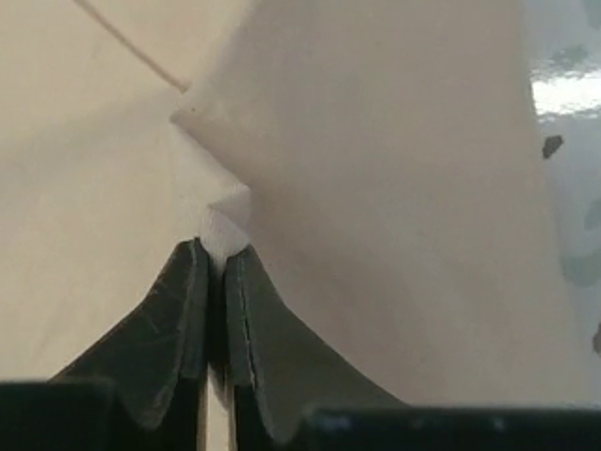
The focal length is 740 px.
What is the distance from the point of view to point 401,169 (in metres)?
0.307

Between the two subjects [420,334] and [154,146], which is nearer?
[420,334]

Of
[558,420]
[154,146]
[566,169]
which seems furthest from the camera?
[154,146]

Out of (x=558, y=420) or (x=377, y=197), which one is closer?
(x=558, y=420)

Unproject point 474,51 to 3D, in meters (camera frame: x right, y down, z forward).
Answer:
(0.070, -0.071, 0.303)

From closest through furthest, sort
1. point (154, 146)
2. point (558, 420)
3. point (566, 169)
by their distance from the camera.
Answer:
point (558, 420) → point (566, 169) → point (154, 146)

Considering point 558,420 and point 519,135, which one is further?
point 519,135

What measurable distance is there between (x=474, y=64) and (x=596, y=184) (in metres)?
0.066

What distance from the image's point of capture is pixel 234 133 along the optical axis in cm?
32.8

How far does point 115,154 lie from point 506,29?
18.9cm

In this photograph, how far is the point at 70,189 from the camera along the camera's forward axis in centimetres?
36.7

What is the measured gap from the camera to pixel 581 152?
0.978 ft

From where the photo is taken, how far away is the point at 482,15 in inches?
11.88

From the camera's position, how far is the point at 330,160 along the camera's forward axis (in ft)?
1.027

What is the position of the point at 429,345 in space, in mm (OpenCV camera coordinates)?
(50, 47, 302)

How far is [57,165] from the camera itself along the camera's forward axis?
37.2 cm

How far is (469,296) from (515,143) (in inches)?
2.52

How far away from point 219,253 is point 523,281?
0.197 meters

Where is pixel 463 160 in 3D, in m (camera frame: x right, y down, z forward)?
(0.065, -0.027, 0.304)

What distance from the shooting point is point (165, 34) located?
1.148 ft

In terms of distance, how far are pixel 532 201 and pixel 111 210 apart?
0.192 metres

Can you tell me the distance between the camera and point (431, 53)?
306mm

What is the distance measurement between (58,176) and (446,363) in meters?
0.210
